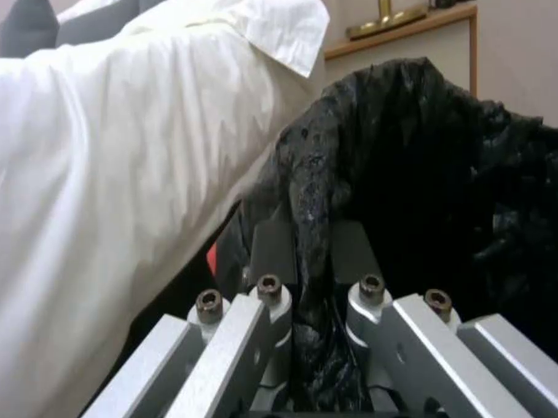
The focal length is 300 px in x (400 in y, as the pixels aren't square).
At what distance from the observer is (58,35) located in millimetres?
1150

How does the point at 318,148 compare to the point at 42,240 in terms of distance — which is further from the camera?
the point at 42,240

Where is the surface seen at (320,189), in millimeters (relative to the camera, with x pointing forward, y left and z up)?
(121, -16, 6)

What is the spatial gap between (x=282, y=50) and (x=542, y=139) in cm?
50.6

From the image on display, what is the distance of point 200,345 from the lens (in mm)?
87

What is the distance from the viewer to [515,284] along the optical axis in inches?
7.96

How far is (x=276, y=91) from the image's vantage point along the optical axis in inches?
25.82

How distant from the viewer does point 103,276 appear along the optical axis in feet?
0.960

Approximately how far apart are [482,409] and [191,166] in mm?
405

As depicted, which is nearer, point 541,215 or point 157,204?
point 541,215

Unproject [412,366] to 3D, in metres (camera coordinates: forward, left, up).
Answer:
(0.077, -0.034, -0.031)

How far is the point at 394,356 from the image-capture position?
8.4 cm

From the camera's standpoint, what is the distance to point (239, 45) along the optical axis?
23.82 inches

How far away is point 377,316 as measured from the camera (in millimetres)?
91

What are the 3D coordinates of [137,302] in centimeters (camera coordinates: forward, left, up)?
(35.2, 16.7, -8.3)

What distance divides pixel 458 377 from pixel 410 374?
15 mm

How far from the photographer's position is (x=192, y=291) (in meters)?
0.490

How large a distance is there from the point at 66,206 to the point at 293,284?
0.267 meters

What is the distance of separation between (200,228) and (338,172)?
336mm

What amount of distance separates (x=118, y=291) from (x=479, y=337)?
31.7cm

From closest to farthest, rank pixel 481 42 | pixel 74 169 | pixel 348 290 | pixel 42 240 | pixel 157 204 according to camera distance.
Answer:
pixel 348 290, pixel 42 240, pixel 74 169, pixel 157 204, pixel 481 42

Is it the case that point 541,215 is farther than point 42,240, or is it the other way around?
point 42,240

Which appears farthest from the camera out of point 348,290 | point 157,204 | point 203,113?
point 203,113
